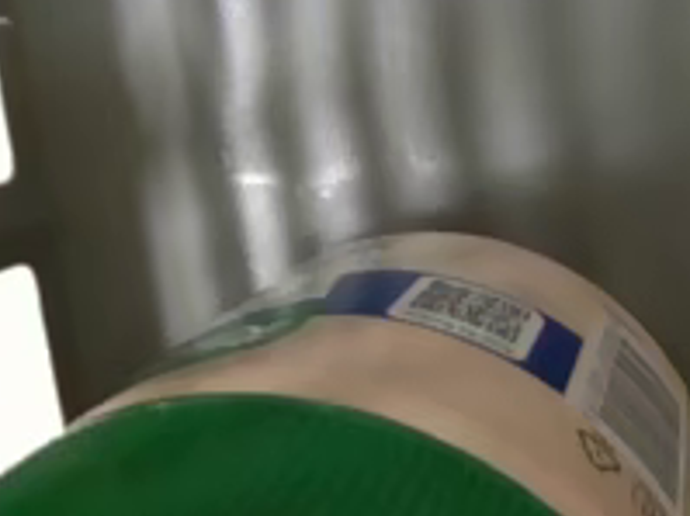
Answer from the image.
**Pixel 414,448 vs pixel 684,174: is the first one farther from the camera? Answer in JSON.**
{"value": false}

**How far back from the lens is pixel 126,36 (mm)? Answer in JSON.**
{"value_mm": 145}

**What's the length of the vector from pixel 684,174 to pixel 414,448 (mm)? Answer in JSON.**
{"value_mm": 69}

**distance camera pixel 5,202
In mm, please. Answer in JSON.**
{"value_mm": 133}

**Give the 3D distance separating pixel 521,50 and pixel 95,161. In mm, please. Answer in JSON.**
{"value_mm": 55}

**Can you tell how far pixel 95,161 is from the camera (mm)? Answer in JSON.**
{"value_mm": 146}

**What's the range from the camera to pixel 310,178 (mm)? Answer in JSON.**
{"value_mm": 144}

